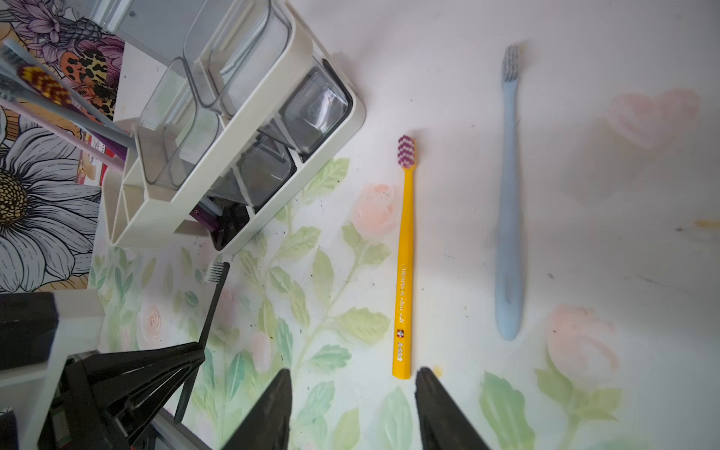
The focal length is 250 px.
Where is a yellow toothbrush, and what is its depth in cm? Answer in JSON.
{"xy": [406, 144], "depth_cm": 19.9}
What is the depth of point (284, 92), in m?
0.174
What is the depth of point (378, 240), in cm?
22.2
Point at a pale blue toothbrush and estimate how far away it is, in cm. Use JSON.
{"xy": [508, 267], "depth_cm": 17.2}
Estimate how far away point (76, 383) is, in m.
0.187
